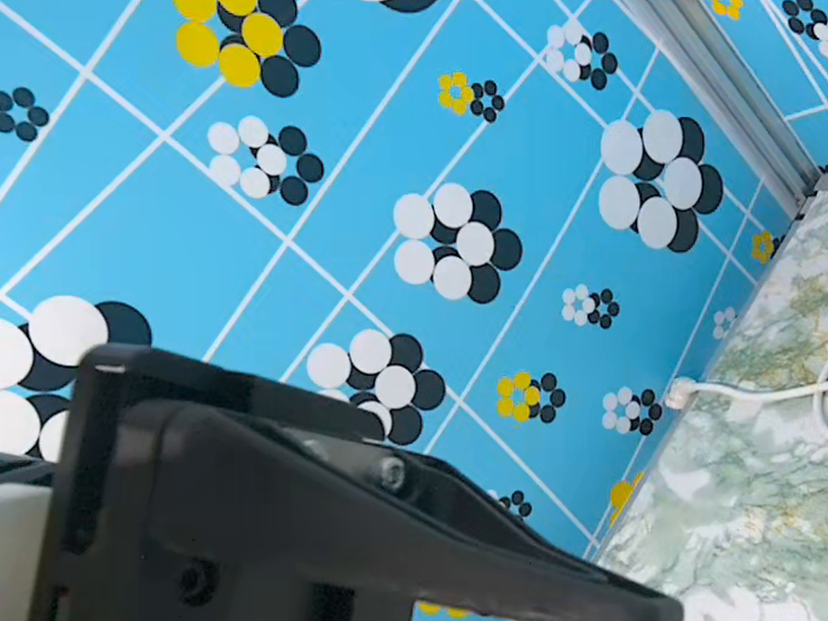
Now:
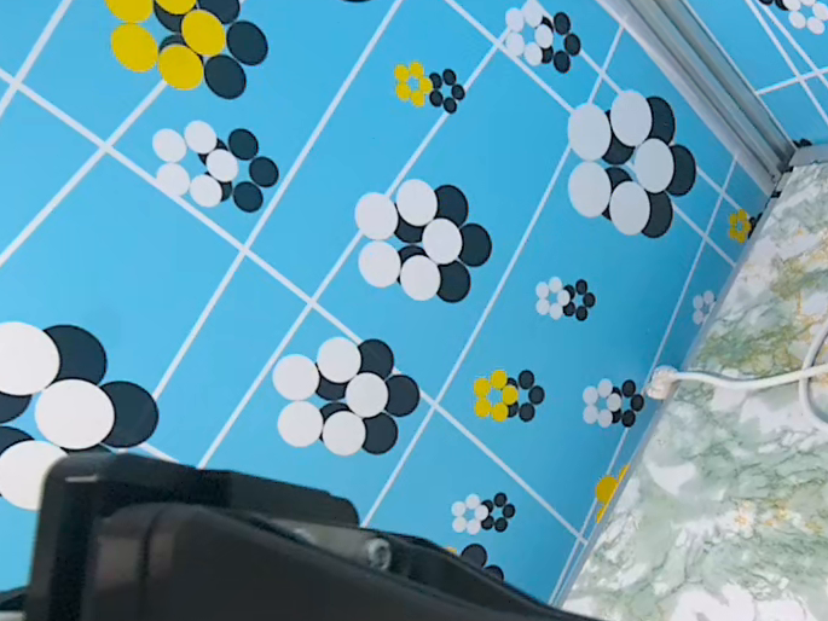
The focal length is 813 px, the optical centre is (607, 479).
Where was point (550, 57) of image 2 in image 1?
[588, 74]
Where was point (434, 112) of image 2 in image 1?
[474, 121]
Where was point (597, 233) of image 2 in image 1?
[625, 245]
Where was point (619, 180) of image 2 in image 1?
[648, 195]
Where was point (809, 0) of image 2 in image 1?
out of view
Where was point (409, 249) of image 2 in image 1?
[443, 249]
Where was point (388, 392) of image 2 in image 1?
[415, 385]
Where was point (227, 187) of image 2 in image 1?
[275, 181]
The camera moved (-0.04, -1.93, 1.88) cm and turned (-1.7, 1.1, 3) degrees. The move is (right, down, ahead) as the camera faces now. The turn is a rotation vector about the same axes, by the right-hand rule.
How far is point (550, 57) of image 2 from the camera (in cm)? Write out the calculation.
Match in image 1: (588, 74)
Lens distortion: small, but non-square pixels can throw off triangulation
Depth ≈ 72.8 cm
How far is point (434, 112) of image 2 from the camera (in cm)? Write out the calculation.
Match in image 1: (474, 121)
Lens distortion: small, but non-square pixels can throw off triangulation
Depth ≈ 68.6 cm
